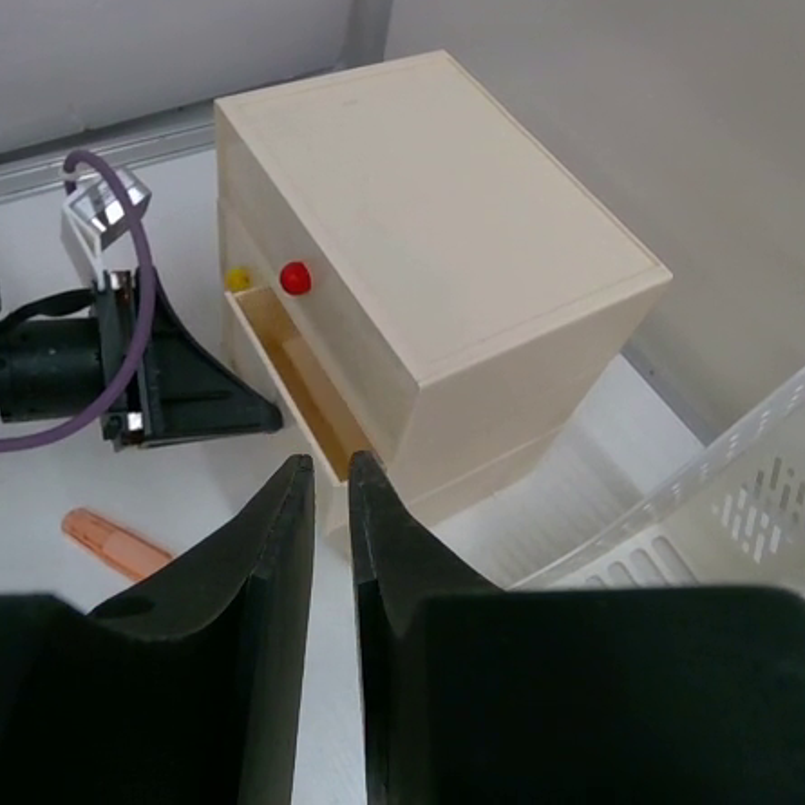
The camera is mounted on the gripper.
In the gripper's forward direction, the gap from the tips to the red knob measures 8.6 inches.
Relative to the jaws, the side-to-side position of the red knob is 1.1 inches left.
